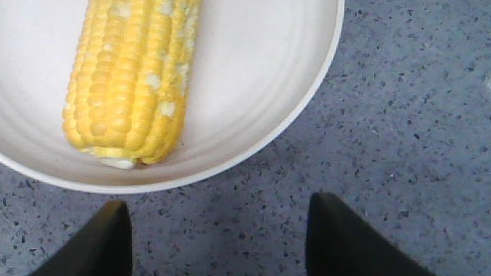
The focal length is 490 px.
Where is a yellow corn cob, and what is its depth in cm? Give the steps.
Pixel: (124, 111)
Endpoints: (87, 16), (196, 32)
Span in the image = sqrt((196 - 87)^2 + (32 - 16)^2) = 110 px
Physical span: about 4.4 cm
Depth = focal length * physical span / span in the image = 490 * 4.4 / 110 = 19.6 cm
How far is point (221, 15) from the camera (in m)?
0.244
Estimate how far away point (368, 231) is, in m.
0.098
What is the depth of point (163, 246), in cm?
20.9
